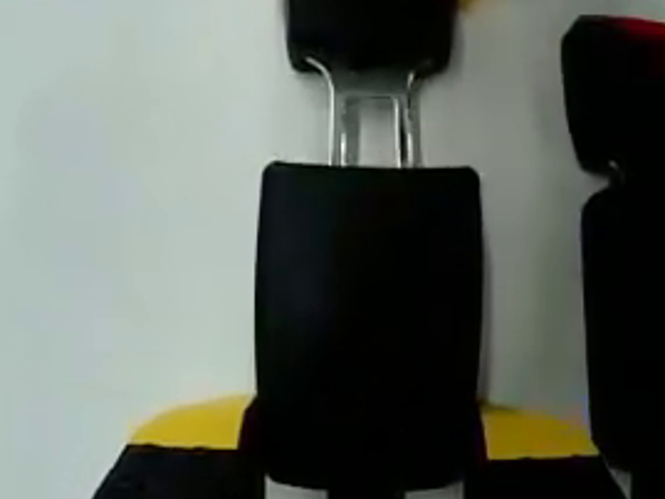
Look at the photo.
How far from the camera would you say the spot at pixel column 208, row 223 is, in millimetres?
Approx. 146 millimetres.

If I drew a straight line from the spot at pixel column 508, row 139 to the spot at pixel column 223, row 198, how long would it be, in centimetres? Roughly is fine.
Approx. 9 centimetres.

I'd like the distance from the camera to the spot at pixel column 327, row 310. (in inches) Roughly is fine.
Approx. 4 inches.

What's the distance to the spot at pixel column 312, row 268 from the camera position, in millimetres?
Approx. 109 millimetres.

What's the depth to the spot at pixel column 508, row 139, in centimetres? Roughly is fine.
Approx. 15 centimetres.

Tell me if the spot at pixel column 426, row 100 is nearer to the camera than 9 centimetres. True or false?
False.

